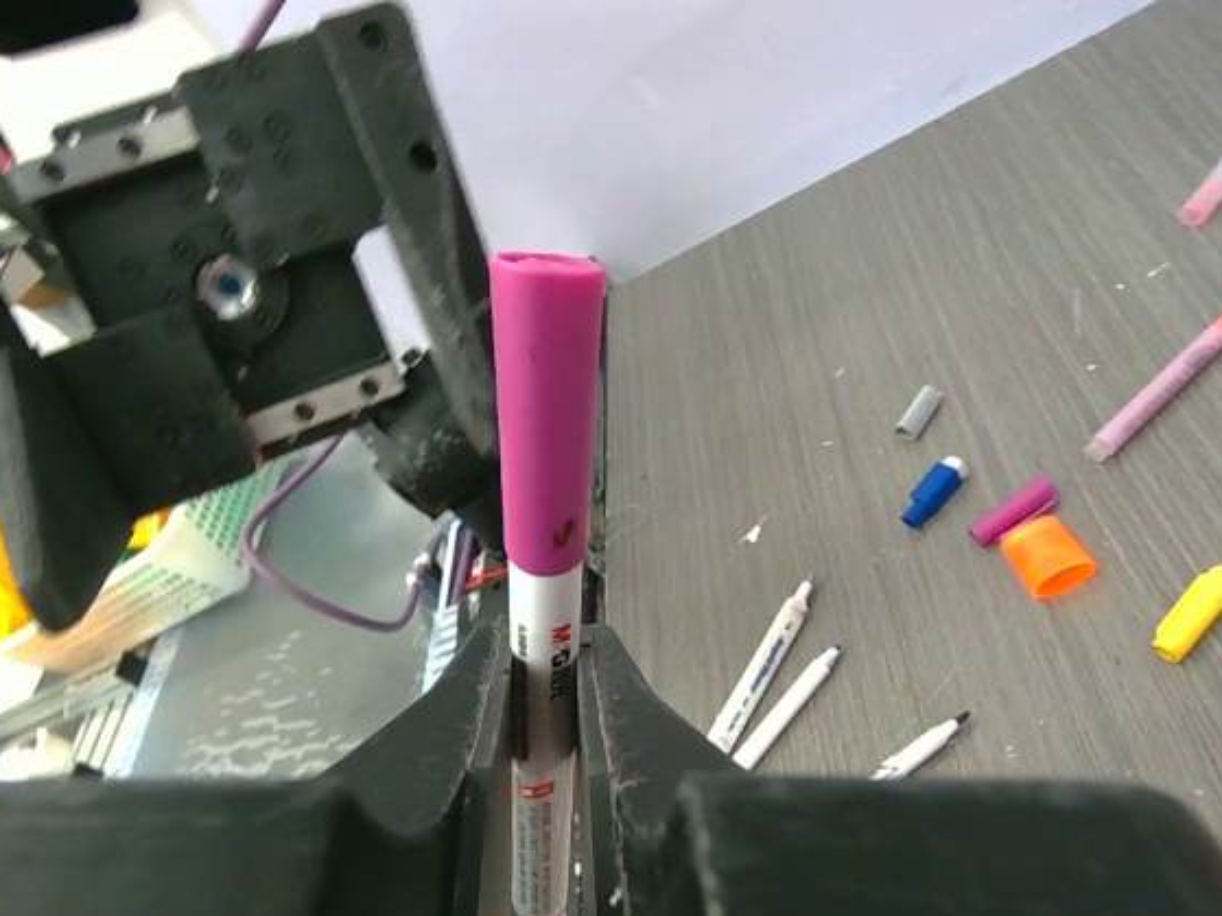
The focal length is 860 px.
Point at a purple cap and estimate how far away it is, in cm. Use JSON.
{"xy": [549, 296], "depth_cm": 8.9}
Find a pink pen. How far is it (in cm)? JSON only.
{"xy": [1214, 339], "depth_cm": 39.1}
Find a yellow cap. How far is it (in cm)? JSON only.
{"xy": [1218, 584], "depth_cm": 32.9}
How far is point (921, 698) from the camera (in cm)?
38.0
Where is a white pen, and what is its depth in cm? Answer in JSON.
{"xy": [820, 667], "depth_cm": 41.1}
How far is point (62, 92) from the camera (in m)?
0.224
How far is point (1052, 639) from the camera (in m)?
0.362
